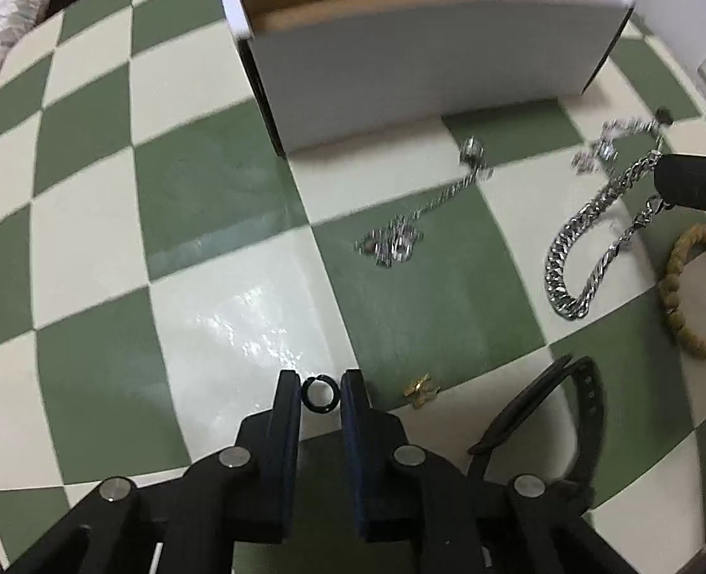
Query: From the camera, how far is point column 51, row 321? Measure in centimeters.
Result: 15.0 centimeters.
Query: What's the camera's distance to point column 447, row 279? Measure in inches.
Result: 6.1 inches.
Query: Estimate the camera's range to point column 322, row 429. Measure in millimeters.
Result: Its depth is about 140 millimeters.
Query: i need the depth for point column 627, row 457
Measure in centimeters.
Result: The depth is 13.3 centimeters.
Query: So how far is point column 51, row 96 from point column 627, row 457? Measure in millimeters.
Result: The distance is about 403 millimeters.
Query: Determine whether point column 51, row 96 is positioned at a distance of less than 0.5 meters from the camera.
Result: yes
